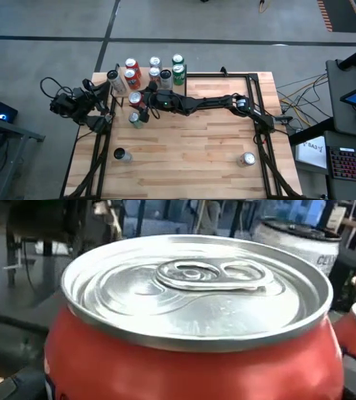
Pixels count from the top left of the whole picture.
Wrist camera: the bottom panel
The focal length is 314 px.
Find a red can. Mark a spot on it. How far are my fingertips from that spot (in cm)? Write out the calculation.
Where the fingertips would meet: at (186, 353), depth ≈ 10.9 cm
Red can: at (192, 370), depth ≈ 5.9 cm
Forward = object depth - fingertip depth = 5.9 - 10.9 = -5.0 cm
Right of the fingertips ≈ -0.4 cm
Down from the fingertips ≈ -0.5 cm
Straight-line distance = √(forward² + right² + down²) = √((-5.0)² + (-0.4)² + (-0.5)²) = 5.0 cm
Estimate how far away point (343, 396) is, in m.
0.069
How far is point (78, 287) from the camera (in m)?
0.075
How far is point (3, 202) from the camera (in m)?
0.253
